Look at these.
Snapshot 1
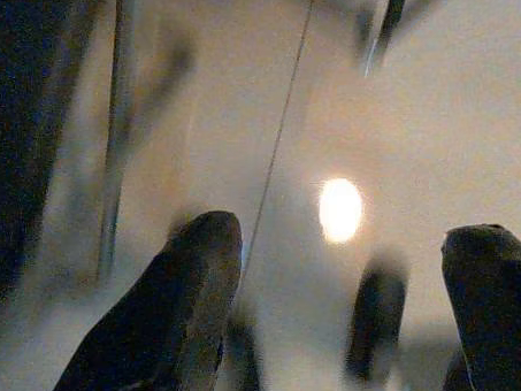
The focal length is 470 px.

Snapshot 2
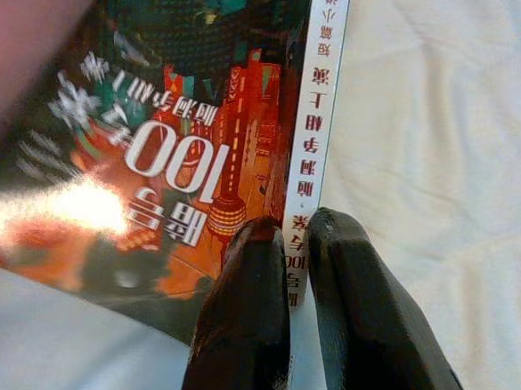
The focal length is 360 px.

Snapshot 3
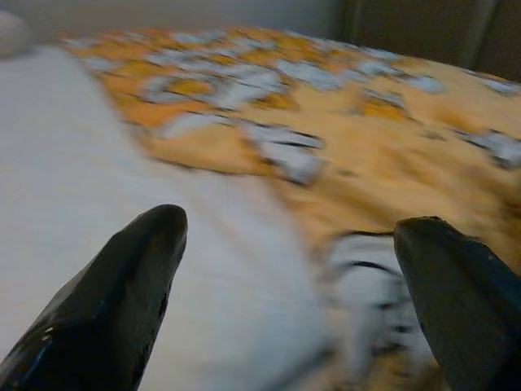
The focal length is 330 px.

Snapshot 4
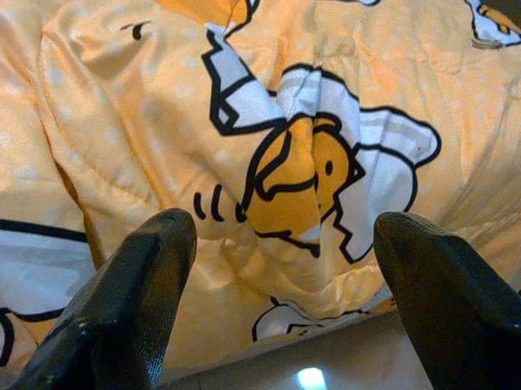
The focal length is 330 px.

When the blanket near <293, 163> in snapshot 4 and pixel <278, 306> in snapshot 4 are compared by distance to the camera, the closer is the blanket near <293, 163> in snapshot 4.
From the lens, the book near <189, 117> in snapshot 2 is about 134 millimetres away.
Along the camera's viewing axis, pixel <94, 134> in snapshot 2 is 136 millimetres out.
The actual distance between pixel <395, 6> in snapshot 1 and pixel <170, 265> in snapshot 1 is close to 638 millimetres.
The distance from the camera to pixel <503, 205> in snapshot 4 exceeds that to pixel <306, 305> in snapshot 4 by 88 millimetres.
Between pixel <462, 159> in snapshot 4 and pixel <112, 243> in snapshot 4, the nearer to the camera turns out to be pixel <112, 243> in snapshot 4.
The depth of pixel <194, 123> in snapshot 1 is 651 millimetres.
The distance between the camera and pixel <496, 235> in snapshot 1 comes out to 87 millimetres.
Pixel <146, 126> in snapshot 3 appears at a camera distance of 513 millimetres.
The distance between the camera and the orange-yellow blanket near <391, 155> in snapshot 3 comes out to 412 millimetres.
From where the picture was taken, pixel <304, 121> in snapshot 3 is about 489 millimetres away.
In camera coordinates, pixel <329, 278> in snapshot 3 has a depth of 309 millimetres.
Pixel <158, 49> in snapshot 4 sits 223 millimetres from the camera.
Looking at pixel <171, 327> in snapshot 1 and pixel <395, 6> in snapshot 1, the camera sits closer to pixel <171, 327> in snapshot 1.
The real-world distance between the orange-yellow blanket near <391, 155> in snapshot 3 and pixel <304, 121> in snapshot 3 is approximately 139 millimetres.
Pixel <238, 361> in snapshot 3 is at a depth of 254 millimetres.
